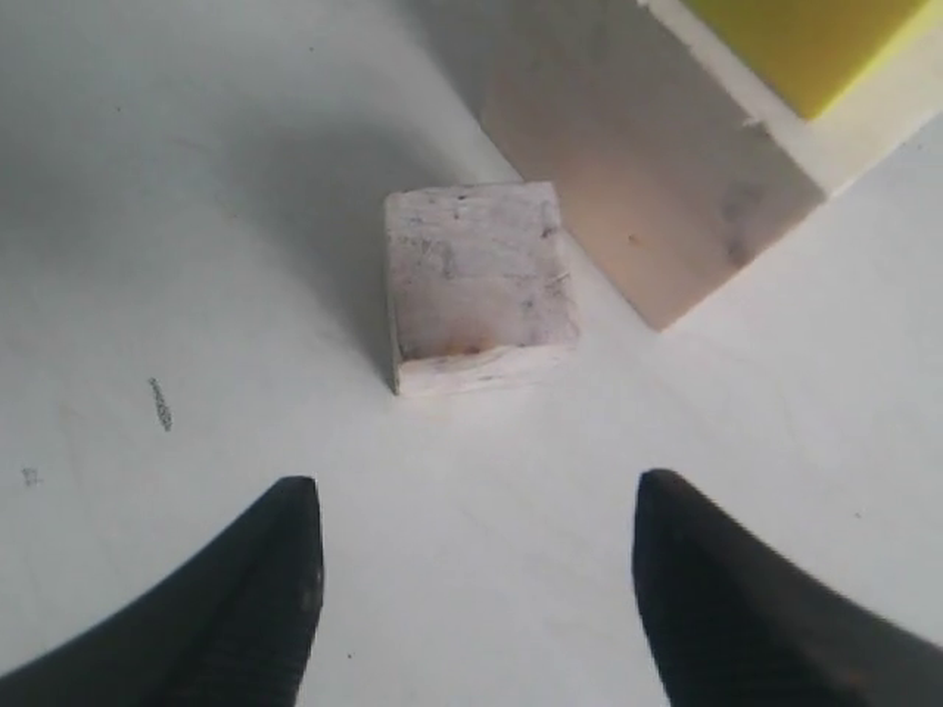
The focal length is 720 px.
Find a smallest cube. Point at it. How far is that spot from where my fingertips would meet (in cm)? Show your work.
Where the fingertips would meet: pixel (478, 528), depth ≈ 12.0 cm
Smallest cube: pixel (479, 287), depth ≈ 15.5 cm
Ahead = object depth - fingertip depth = 15.5 - 12.0 = 3.5 cm
Right of the fingertips ≈ 0.1 cm
Down from the fingertips ≈ -4.2 cm
Straight-line distance = sqrt(ahead^2 + right^2 + down^2) = sqrt(3.5^2 + 0.1^2 + (-4.2)^2) = 5.5 cm
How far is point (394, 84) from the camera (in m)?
0.215
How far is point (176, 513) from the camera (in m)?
0.174
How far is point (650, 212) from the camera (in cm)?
16.8
